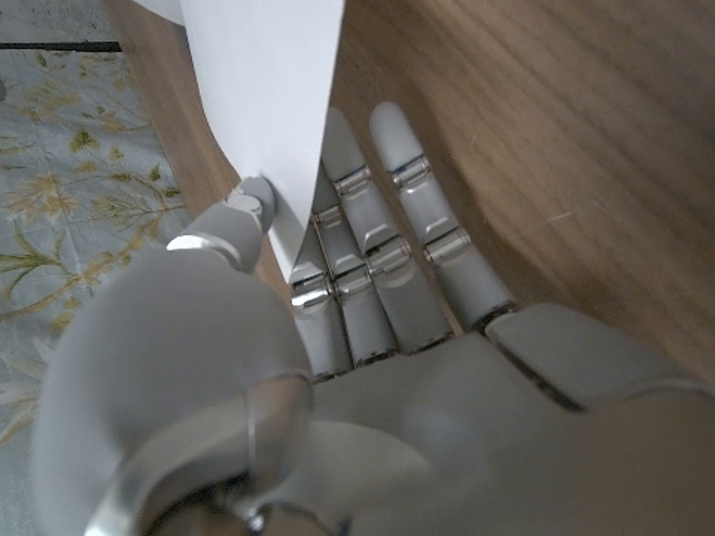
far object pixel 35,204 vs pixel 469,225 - Pixel 35,204
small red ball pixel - Not in the image
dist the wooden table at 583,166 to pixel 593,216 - 1.7 cm
